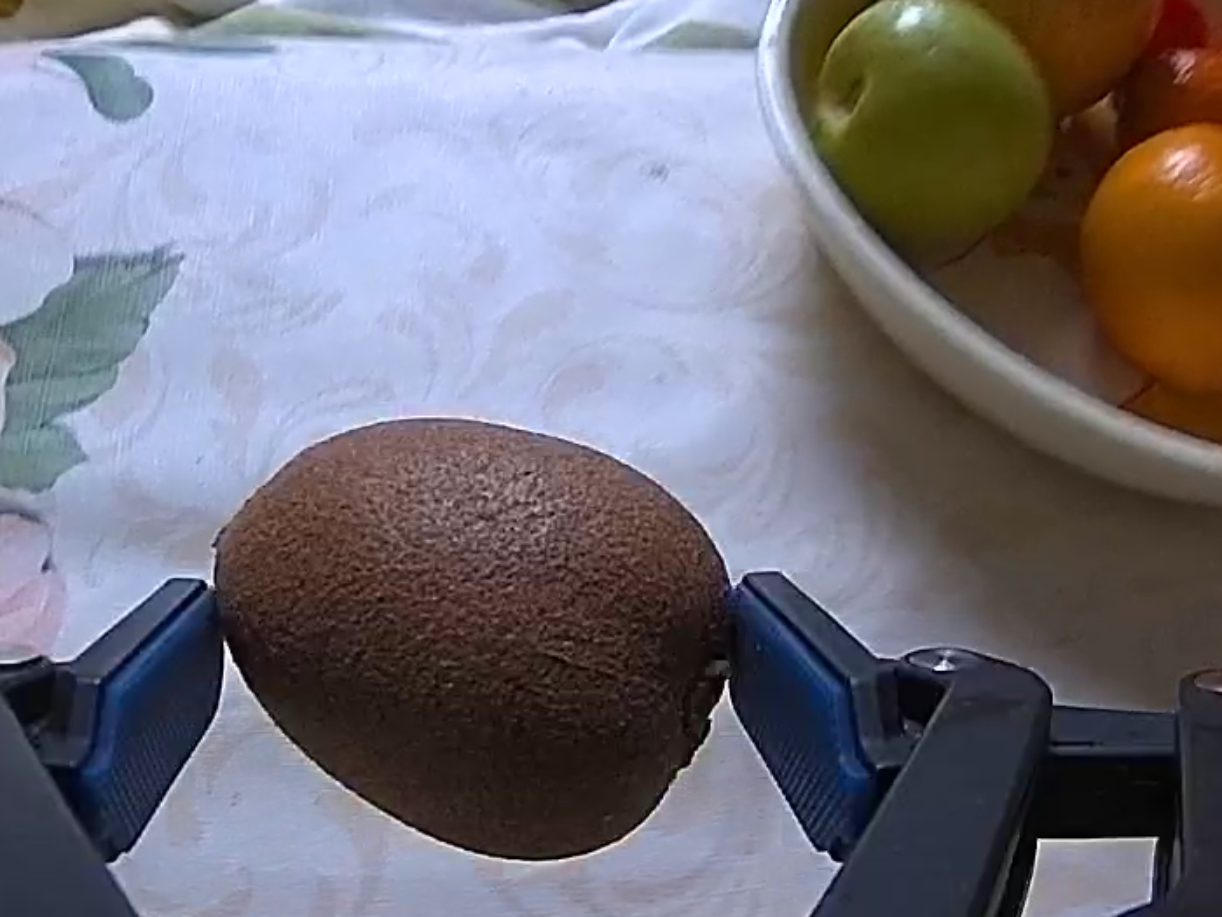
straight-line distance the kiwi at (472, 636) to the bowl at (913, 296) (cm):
13.5
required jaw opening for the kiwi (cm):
5.4
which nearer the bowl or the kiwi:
kiwi
